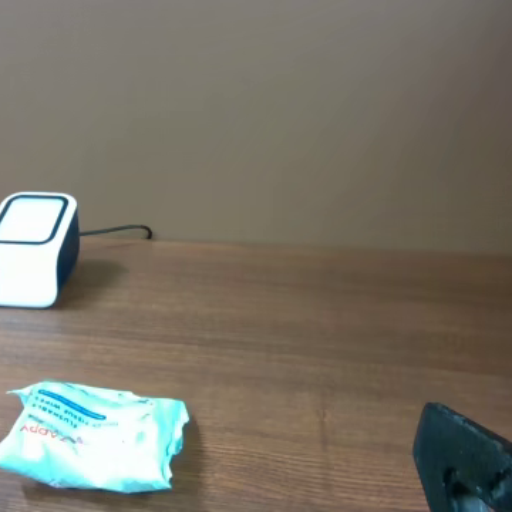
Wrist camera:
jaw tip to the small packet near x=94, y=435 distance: 218 millimetres
